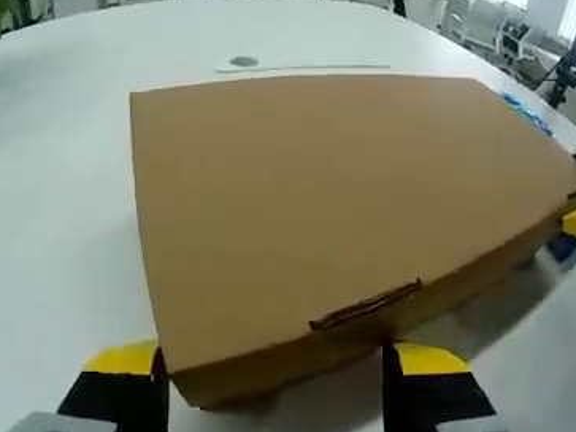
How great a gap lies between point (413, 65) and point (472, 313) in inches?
19.27

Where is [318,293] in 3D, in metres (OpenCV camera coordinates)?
(0.009, 0.023, 0.097)

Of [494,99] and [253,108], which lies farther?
[494,99]

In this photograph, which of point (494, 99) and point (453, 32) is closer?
point (494, 99)

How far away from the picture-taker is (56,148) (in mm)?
266

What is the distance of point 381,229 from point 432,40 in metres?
0.864

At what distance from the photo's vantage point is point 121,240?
0.208 metres

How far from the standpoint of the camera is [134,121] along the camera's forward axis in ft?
0.481

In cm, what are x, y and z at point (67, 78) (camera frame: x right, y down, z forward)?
(-31.4, -19.4, 37.4)

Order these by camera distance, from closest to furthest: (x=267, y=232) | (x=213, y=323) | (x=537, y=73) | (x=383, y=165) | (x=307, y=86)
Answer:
1. (x=213, y=323)
2. (x=267, y=232)
3. (x=383, y=165)
4. (x=307, y=86)
5. (x=537, y=73)

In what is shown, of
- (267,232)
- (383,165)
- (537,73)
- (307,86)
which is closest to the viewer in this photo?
(267,232)

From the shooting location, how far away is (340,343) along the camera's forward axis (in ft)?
0.342

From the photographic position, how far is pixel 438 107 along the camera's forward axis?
197 millimetres

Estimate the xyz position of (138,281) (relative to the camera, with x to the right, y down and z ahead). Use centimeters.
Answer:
(-9.1, 4.2, 19.0)

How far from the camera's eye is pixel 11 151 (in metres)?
0.255

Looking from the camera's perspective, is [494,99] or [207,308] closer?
[207,308]

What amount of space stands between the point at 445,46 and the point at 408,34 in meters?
0.103

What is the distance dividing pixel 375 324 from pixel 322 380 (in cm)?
7.9

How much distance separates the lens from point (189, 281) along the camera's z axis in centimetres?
9.4

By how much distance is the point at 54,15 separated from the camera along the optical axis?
1.980 meters

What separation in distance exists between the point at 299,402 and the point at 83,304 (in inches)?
5.40

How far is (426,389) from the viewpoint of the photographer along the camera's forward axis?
0.079 m

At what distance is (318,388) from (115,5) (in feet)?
11.046
